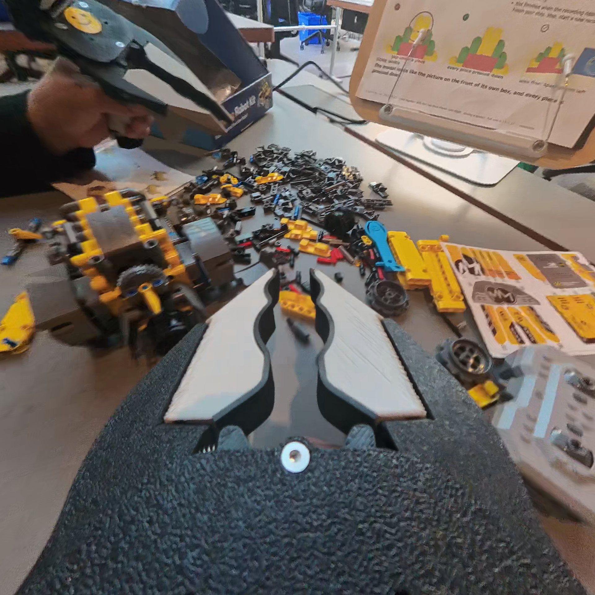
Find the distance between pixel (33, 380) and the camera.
18.6 centimetres.

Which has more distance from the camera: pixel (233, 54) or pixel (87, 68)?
Pixel (233, 54).

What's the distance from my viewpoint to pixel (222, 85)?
41.7 centimetres.

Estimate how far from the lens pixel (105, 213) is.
16.7 centimetres.

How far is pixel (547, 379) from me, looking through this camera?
17.0 centimetres.

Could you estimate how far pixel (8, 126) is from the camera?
27.2 centimetres.

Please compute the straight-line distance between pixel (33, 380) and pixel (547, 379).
36.7 centimetres.

